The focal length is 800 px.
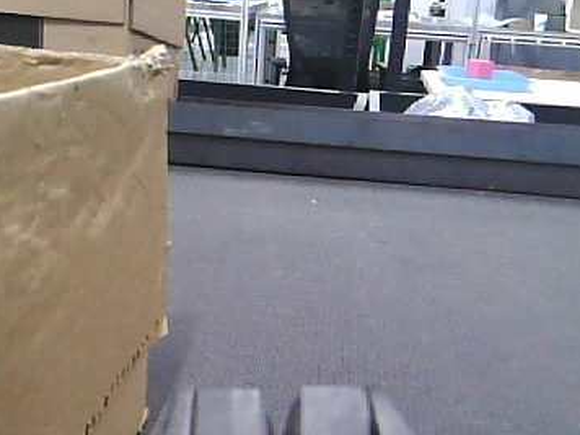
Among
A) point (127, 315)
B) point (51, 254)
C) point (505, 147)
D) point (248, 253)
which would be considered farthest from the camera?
point (505, 147)

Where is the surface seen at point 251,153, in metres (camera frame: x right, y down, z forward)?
(-0.046, -0.077, 0.969)

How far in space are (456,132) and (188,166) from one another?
1.062 ft

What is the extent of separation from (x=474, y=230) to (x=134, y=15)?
0.452 metres

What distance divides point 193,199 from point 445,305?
1.088 ft

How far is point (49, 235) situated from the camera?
253 mm

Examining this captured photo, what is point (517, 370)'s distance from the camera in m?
0.526

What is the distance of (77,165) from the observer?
27.4 cm

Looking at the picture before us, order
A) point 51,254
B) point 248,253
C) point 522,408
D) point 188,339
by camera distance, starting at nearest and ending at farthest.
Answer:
point 51,254 → point 522,408 → point 188,339 → point 248,253

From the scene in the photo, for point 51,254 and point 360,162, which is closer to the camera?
point 51,254

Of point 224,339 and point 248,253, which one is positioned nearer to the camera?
point 224,339

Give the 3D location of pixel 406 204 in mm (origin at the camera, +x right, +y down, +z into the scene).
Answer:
(127, -14, 882)

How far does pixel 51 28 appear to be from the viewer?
92.5 centimetres

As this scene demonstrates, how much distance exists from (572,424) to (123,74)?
0.325 metres

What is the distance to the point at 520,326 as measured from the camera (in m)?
0.594

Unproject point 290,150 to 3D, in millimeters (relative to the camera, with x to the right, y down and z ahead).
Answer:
(1, -80, 966)

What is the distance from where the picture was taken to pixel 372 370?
20.27 inches

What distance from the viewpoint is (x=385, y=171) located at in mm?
971

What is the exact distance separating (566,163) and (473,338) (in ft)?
1.505

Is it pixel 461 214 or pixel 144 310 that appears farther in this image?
pixel 461 214

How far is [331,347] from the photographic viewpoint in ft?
1.776

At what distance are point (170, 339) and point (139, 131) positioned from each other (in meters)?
0.232

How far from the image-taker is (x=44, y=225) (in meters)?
0.249
